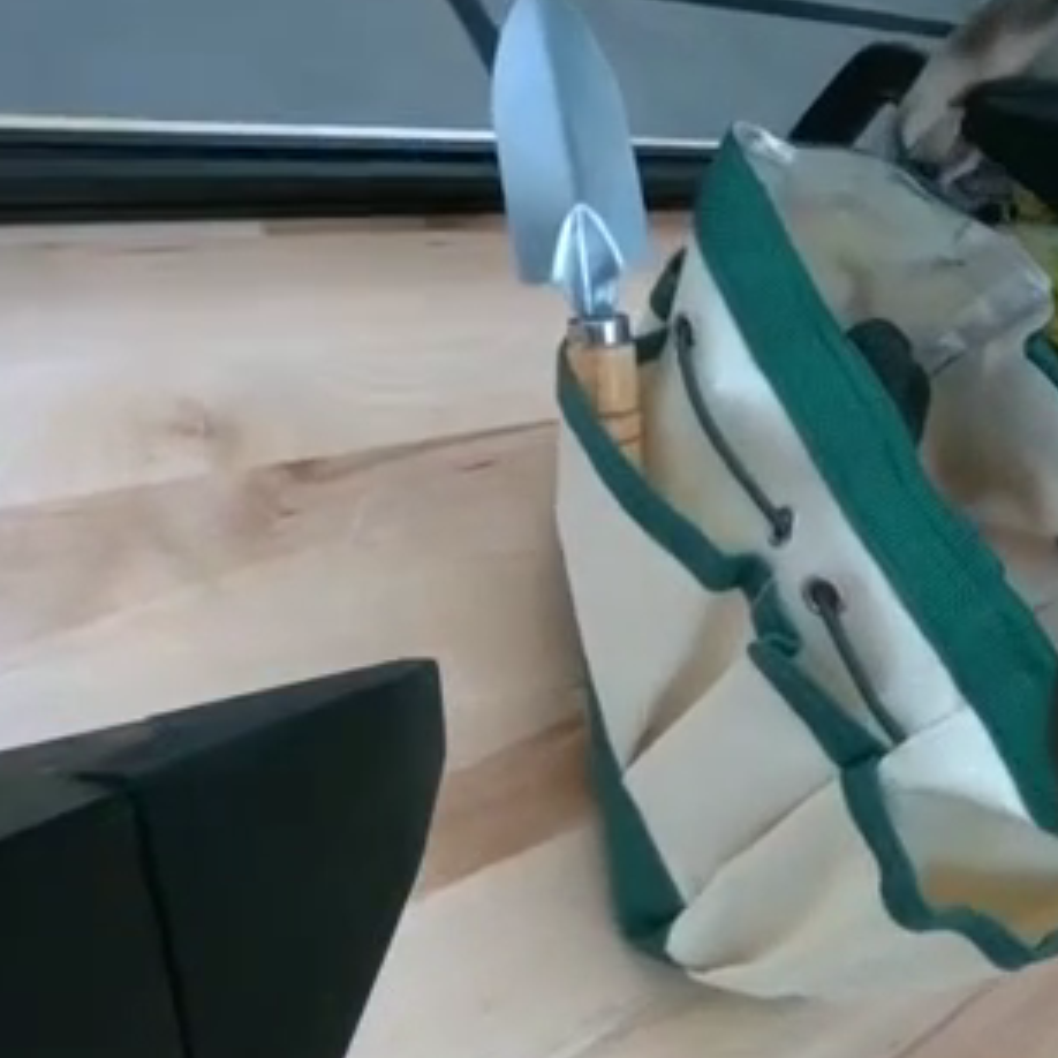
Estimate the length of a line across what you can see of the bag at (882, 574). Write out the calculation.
Physical size: about 19.7 cm
Endpoints: (626, 936), (1042, 349)
Apparent size = sqrt((1042 - 626)^2 + (936 - 349)^2) = 719 px
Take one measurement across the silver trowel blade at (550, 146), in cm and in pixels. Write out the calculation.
Physical size: about 3.2 cm
Endpoints: (499, 156), (628, 132)
Apparent size = sqrt((628 - 499)^2 + (156 - 132)^2) = 131 px
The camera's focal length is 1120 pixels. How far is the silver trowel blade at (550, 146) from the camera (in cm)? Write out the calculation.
Distance = focal length * physical size / apparent size = 1120 * 3.2 / 131 = 27.4 cm
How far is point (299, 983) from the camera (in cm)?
8.1
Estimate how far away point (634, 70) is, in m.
2.113
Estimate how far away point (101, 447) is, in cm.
30.6
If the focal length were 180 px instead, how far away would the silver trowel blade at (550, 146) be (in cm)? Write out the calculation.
Distance = focal length * physical size / apparent size = 180 * 3.2 / 131 = 4.4 cm
